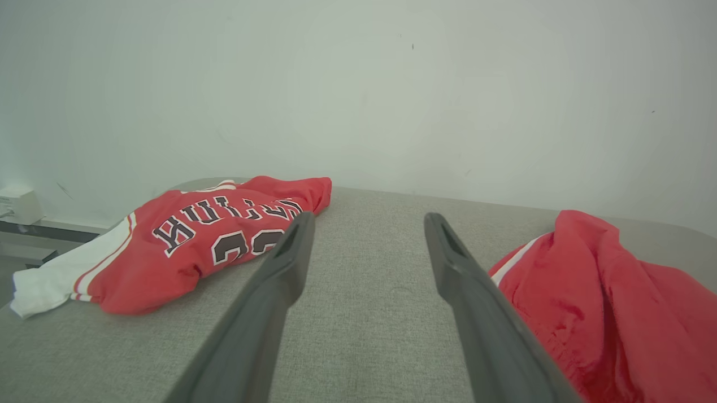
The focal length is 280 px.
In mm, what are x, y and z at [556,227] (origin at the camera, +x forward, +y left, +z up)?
(348, -253, -33)

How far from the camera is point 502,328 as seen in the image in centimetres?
6.1

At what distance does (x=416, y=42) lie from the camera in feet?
1.751

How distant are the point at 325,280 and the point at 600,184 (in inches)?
29.55

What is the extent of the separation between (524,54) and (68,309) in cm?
77.3

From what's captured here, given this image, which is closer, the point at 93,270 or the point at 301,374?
the point at 301,374

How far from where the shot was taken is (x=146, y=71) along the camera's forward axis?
565mm

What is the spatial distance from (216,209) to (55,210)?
32.13 inches

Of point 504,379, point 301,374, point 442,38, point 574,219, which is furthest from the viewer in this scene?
point 442,38

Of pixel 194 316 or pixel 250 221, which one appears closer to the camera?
pixel 194 316

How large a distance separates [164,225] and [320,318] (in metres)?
0.169

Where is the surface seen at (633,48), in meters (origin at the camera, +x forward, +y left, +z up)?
(0.530, -0.573, 0.319)

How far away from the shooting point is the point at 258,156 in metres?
0.641

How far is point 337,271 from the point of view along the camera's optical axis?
0.278m

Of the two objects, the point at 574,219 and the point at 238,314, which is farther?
the point at 574,219

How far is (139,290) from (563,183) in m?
0.813

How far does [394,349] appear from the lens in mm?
214

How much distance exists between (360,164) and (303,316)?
45.5cm

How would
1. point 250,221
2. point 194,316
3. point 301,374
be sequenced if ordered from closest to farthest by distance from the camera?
point 301,374, point 194,316, point 250,221

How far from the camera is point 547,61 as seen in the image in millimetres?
545

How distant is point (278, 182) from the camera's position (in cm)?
38.9

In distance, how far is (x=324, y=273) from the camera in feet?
0.903

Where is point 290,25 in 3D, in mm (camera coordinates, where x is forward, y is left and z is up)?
(525, 133, 346)
